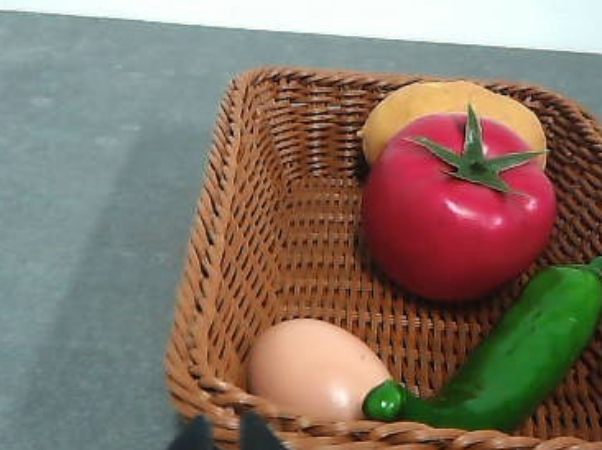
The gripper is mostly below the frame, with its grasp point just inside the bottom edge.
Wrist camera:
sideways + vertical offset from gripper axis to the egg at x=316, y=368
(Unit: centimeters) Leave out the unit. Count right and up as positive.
2.9, -4.9
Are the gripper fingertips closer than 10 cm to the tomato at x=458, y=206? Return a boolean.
False
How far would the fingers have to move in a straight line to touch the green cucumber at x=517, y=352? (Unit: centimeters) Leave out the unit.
18.1
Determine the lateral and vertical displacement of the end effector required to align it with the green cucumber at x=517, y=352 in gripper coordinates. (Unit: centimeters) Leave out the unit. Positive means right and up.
10.4, -5.6
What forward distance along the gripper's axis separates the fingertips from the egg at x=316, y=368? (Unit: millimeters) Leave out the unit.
112
